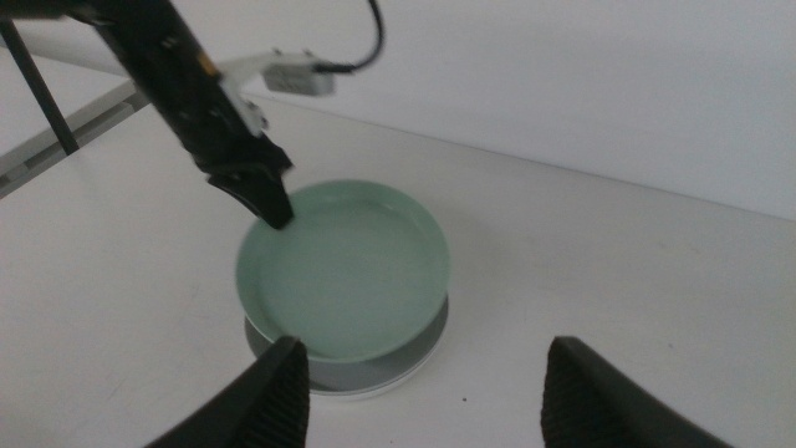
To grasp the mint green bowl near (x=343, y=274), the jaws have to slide left.
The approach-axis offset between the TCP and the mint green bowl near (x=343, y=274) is 37.5 centimeters.
